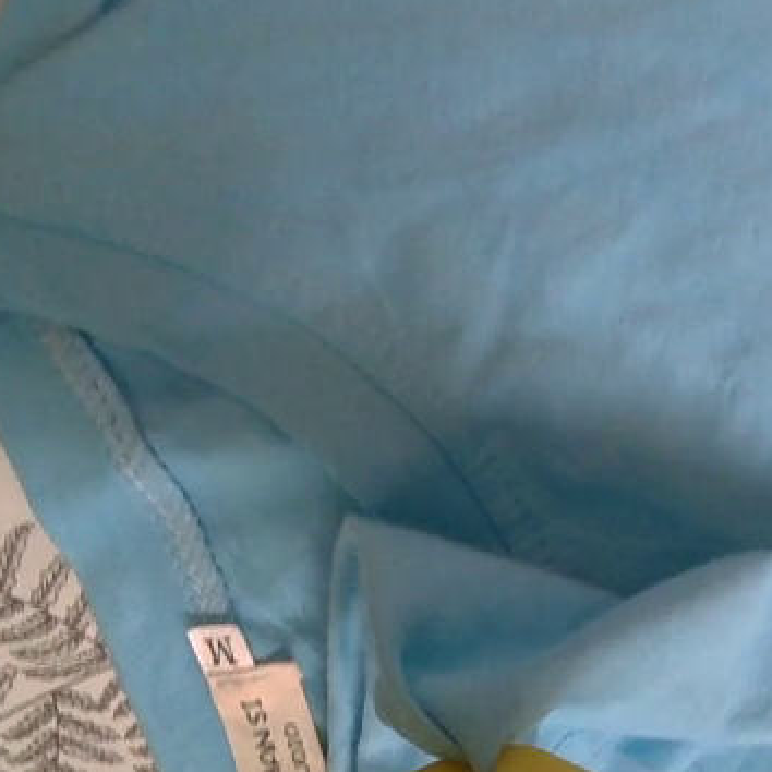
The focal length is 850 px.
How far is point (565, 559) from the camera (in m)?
0.146
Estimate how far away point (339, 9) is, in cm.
12.8
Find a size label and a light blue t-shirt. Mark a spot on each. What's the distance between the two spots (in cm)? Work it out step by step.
Size label: pixel (260, 701), depth: about 14.9 cm
Light blue t-shirt: pixel (624, 360), depth: about 13.9 cm
Difference in the image plane: about 8.5 cm
Depth difference = 14.9 - 13.9 = 1.0 cm
Distance = sqrt(difference in the image plane^2 + depth difference^2) = sqrt(8.5^2 + 1.0^2) = 8.6 cm
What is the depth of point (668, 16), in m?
0.131
